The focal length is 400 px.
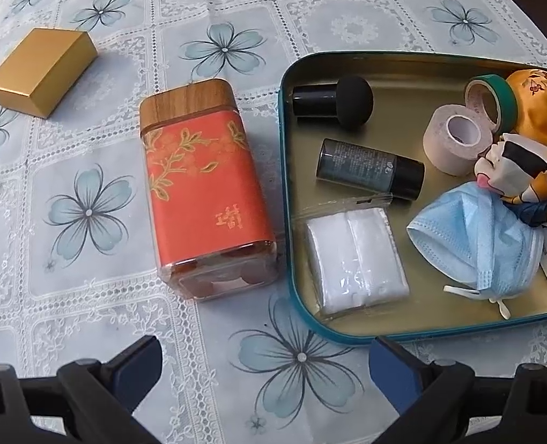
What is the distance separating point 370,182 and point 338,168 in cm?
2.3

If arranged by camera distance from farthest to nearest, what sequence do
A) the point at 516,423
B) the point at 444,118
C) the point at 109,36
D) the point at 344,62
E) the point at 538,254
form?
the point at 109,36 > the point at 344,62 > the point at 444,118 > the point at 538,254 > the point at 516,423

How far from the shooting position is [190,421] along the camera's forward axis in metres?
0.22

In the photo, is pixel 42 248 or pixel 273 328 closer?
pixel 273 328

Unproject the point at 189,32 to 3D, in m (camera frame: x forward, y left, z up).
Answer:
(0.361, 0.083, 0.188)

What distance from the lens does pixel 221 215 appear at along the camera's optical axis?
0.20 m

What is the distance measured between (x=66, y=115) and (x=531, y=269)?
39.4 centimetres

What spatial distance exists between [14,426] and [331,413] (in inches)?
7.79

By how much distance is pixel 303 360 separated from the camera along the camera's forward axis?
234mm

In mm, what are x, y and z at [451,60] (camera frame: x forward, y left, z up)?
(288, -145, 134)

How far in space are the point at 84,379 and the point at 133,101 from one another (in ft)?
0.96

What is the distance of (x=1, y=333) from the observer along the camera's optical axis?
0.25m

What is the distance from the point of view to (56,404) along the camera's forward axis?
0.279 feet

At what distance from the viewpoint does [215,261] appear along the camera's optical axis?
0.20m

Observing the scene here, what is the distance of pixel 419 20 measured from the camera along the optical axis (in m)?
0.36

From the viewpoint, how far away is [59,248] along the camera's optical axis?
0.27m

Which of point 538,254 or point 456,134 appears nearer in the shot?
point 538,254

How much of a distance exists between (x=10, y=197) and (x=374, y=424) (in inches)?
13.20

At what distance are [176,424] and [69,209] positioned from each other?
181 mm

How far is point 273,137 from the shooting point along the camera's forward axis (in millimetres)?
300

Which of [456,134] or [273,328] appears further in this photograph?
[456,134]

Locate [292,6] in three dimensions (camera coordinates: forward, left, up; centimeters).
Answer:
(37.0, -2.0, 22.2)

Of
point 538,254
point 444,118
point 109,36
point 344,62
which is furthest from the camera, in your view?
point 109,36
